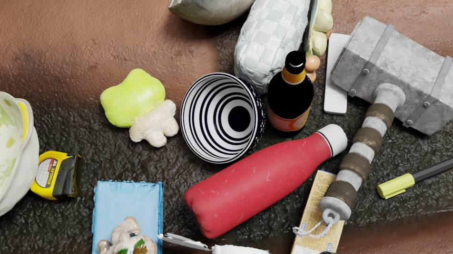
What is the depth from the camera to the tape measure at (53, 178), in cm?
59.9
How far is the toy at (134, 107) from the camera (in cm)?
62.3
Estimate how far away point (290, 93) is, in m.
0.532
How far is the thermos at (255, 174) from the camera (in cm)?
59.1
